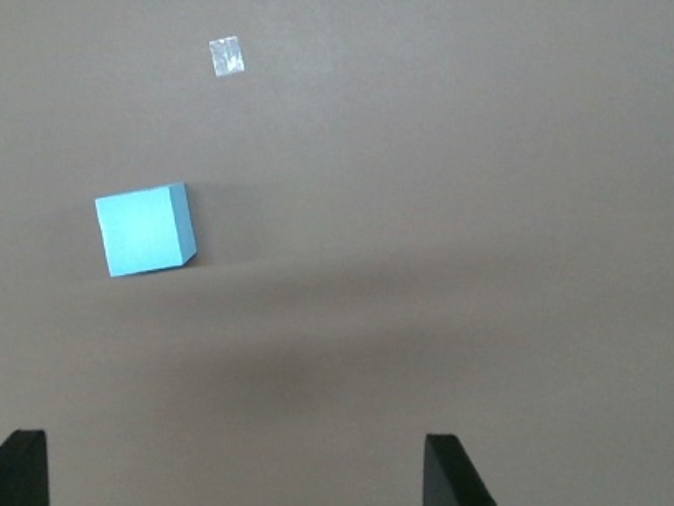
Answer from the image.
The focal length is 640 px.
Q1. From the camera, how far is the spot at pixel [25, 167], in inches?
A1. 21 in

Q2. How far is the spot at pixel [564, 28] from me, looking through this camera, in inches?
A2. 20 in

Q3. Measure how far the spot at pixel [363, 192] and the spot at pixel [564, 28] are from each other. Report lengths in inches.
A3. 8 in

Q4. The spot at pixel [585, 14] is how far from the camera, in inches?
A4. 20 in

Q5. From this vantage point, how far off is the spot at pixel [622, 51], in inches?
A5. 21 in

